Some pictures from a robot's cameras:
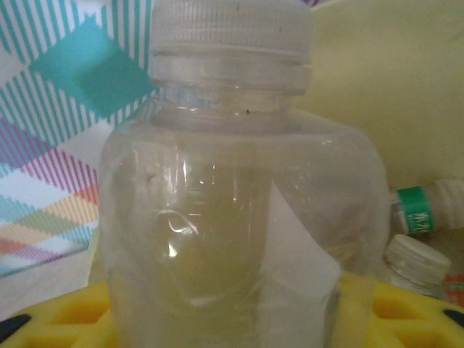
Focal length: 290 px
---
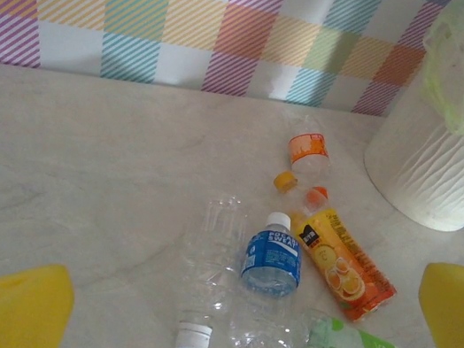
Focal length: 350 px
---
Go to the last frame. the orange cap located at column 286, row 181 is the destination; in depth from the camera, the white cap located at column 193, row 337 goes farther
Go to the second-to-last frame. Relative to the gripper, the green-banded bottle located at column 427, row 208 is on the right.
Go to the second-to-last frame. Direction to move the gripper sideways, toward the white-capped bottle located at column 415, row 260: right.
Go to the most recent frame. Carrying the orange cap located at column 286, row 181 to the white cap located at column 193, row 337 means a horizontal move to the left in the frame.
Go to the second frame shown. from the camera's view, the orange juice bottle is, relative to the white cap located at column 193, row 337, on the right.
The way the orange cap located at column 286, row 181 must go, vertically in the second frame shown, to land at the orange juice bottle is down.
